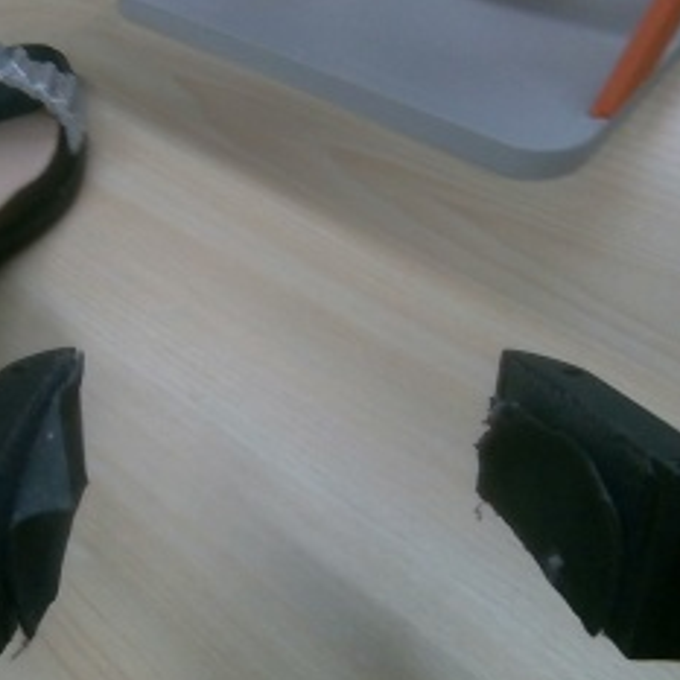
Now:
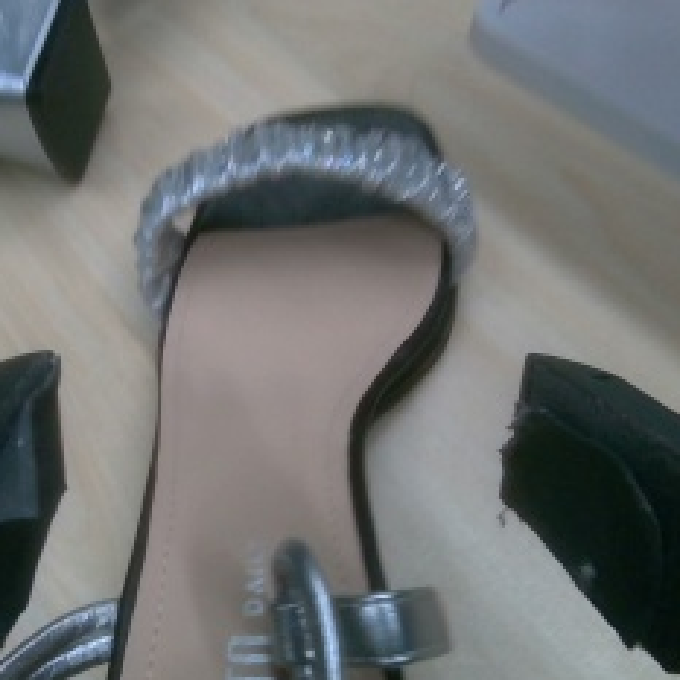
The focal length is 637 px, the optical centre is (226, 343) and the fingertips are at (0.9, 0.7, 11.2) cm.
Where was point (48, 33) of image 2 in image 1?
out of view
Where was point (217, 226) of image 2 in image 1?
out of view
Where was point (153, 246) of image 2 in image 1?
out of view
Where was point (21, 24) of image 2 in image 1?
out of view
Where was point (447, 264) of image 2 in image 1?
[64, 137]
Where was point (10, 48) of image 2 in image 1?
out of view
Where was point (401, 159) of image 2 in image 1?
out of view
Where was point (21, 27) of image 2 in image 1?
out of view
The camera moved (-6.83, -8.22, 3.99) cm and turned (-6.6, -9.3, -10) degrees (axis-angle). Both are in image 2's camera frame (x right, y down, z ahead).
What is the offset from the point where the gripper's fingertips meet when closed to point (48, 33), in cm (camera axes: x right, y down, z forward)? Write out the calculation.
Same point in image 1: out of view, so can't triangulate
Depth by eye ≈ 20.5 cm
Right of the camera = (x − centre x) × depth ÷ focal length = (48 − 226) × 20.5 ÷ 637 = -5.7 cm
Down from the camera = (y − centre y) × depth ÷ focal length = (33 − 343) × 20.5 ÷ 637 = -10.0 cm
From the fingertips = (right, down, depth) − fingertips = (-5.7, -10.0, 20.5) − (0.9, 0.7, 11.2) = (-6.6, -10.7, 9.3) cm
Would the fingertips close on that exact spot? no
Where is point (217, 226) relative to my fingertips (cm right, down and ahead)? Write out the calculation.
Same point in image 1: out of view, so can't triangulate
Depth by eye ≈ 20.8 cm
Right of the camera = (x − centre x) × depth ÷ focal length = (217 − 226) × 20.8 ÷ 637 = -0.3 cm
Down from the camera = (y − centre y) × depth ÷ focal length = (226 − 343) × 20.8 ÷ 637 = -3.8 cm
From the fingertips = (right, down, depth) − fingertips = (-0.3, -3.8, 20.8) − (0.9, 0.7, 11.2) = (-1.2, -4.5, 9.6) cm
Would the fingertips close on that exact spot? no
